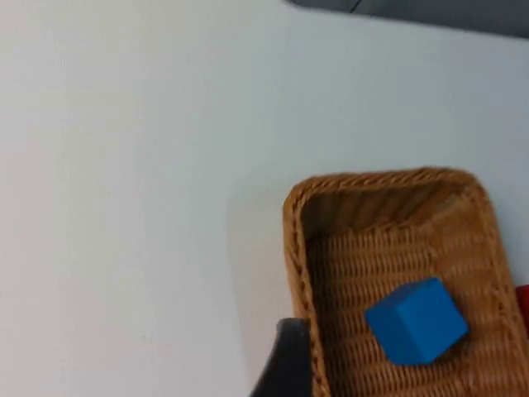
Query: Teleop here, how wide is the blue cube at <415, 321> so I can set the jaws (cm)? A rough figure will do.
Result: approx. 7 cm
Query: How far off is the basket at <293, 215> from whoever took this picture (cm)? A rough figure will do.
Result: approx. 39 cm
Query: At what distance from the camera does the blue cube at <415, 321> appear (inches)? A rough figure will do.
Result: approx. 16 in
